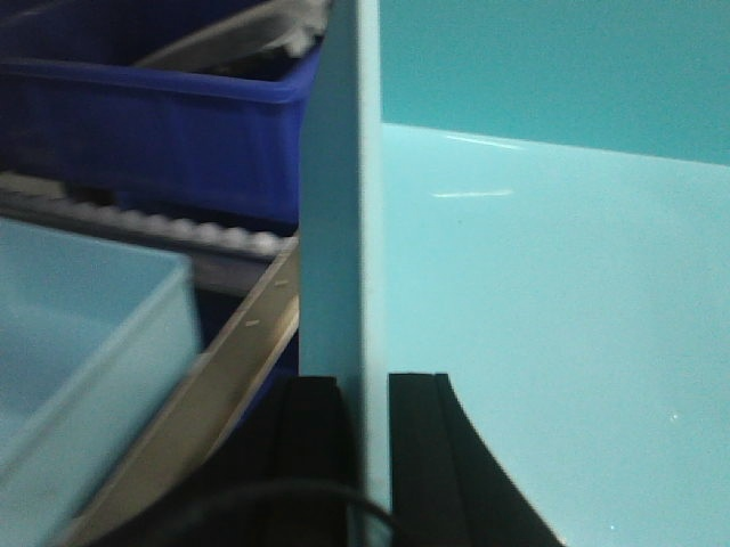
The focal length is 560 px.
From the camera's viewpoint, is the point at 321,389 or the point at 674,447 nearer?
the point at 321,389

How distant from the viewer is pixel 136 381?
0.392 meters

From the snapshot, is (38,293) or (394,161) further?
(38,293)

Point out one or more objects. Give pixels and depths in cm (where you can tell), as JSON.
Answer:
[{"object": "roller track", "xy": [171, 223]}, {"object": "light-blue bin", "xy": [548, 319], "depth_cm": 22.2}]

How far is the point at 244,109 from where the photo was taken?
540 millimetres

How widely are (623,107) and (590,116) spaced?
0.043ft

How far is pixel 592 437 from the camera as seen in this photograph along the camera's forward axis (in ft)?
0.683

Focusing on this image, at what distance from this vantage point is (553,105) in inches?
9.24

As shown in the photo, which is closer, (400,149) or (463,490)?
(463,490)

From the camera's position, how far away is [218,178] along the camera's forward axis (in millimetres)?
613

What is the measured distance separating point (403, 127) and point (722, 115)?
0.427 ft

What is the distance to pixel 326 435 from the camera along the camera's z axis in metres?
0.089

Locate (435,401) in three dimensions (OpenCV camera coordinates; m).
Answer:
(0.014, 0.026, 0.095)

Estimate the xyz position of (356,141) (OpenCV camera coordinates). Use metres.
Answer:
(0.001, -0.024, 0.125)

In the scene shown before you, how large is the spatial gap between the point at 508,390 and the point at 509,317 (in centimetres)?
2.8

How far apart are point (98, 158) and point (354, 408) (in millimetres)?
644

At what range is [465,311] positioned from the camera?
22.1 centimetres

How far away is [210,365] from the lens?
1.485 ft
